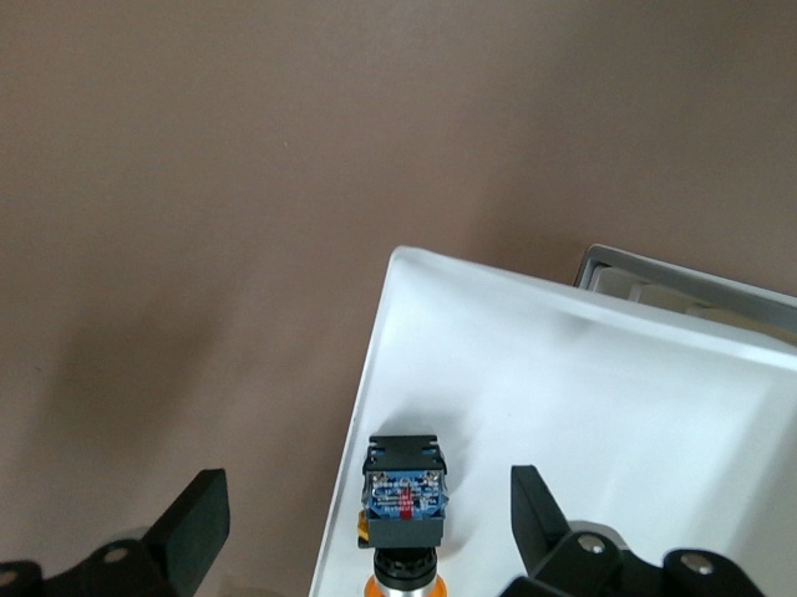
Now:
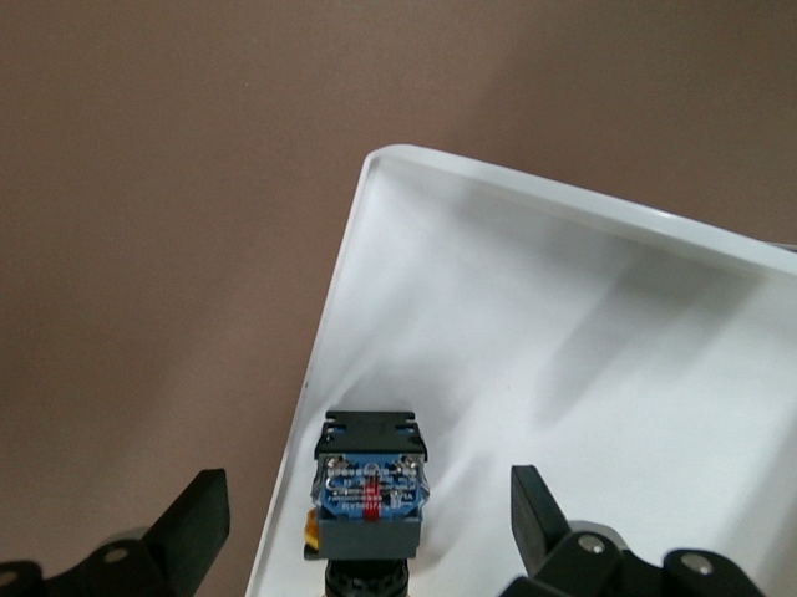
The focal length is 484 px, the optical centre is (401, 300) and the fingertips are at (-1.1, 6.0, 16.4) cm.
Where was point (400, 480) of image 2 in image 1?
[426, 489]
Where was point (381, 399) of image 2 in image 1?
[411, 426]
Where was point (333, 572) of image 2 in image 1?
[379, 557]
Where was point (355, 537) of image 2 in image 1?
[395, 532]
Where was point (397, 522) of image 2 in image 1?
[426, 520]
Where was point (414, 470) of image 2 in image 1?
[436, 482]
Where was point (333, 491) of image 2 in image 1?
[377, 498]
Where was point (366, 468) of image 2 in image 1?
[401, 481]
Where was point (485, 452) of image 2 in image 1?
[493, 462]
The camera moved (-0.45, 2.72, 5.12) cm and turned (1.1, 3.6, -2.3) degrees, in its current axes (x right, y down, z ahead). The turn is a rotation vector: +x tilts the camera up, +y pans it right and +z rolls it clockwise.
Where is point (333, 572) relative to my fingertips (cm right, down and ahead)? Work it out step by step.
In image 1: (379, 557)
Lens distortion: small
Corrected for the turn = (379, 557) rotated by (-1.1, -3.6, 2.3) degrees = (337, 569)
Disparity in x = 337 - 333 = 4 px, too small to triangulate
Depth by eye: about 20.2 cm
Right of the camera: about -2.9 cm
Down from the camera: about 11.5 cm
From the fingertips = (right, down, depth) - fingertips = (-2.9, 11.5, 20.2) - (-1.1, 6.0, 16.4) = (-1.8, 5.5, 3.8) cm
Between the fingers? no
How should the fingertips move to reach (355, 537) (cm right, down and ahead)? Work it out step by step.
In image 1: (395, 532)
Lens distortion: small
Corrected for the turn = (395, 532) rotated by (-1.1, -3.6, 2.3) degrees = (355, 543)
Disparity in y = 543 - 537 = 6 px, too small to triangulate
Depth by eye: about 18.4 cm
Right of the camera = (x - centre x) * depth / focal length = (355 - 401) * 18.4 / 484 = -1.7 cm
Down from the camera = (y - centre y) * depth / focal length = (537 - 300) * 18.4 / 484 = 9.0 cm
From the fingertips = (right, down, depth) - fingertips = (-1.7, 9.0, 18.4) - (-1.1, 6.0, 16.4) = (-0.6, 3.0, 2.0) cm
Between the fingers? no
